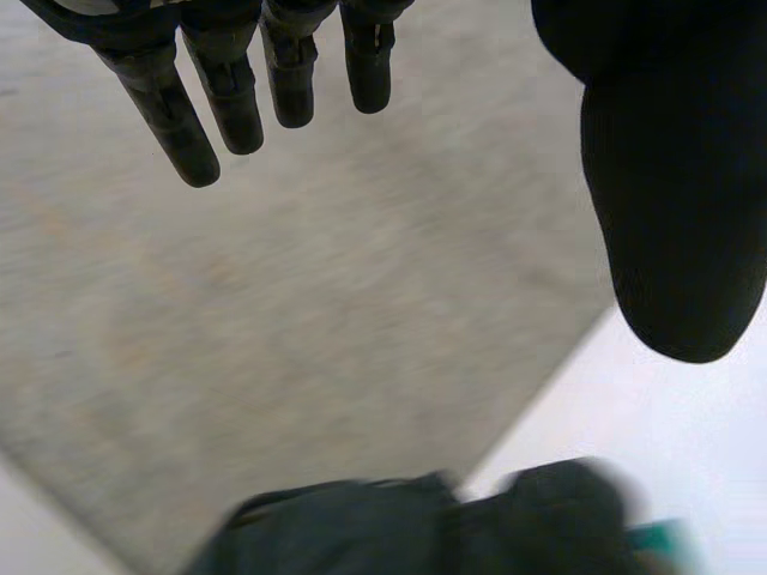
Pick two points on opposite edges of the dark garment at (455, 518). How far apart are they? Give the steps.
Real size ≈ 23.2 cm
Edge pixels: (229, 518), (623, 518)
Size in pixels = 623 - 229 = 394 px
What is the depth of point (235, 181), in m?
0.590
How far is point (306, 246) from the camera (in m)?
0.595
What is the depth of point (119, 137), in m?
0.576
